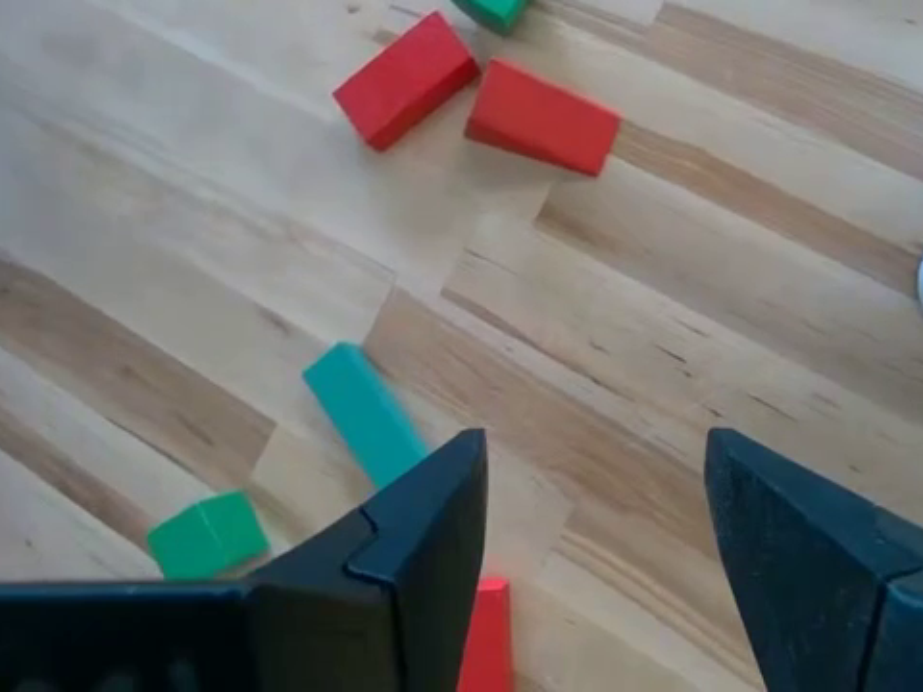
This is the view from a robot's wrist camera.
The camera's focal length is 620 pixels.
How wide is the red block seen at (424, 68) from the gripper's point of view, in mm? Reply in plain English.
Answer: The real width of the red block seen at (424, 68) is roughly 33 mm.
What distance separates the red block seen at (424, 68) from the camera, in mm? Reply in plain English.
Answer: From the viewpoint of this photo, the red block seen at (424, 68) is 277 mm away.
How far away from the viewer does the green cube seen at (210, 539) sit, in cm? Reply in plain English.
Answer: From the viewpoint of this photo, the green cube seen at (210, 539) is 26.2 cm away.
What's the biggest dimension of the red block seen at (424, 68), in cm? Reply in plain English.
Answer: In real life, the red block seen at (424, 68) is about 6.0 cm long.
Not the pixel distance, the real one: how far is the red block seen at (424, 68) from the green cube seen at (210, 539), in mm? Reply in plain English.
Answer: The actual distance between the red block seen at (424, 68) and the green cube seen at (210, 539) is close to 225 mm.
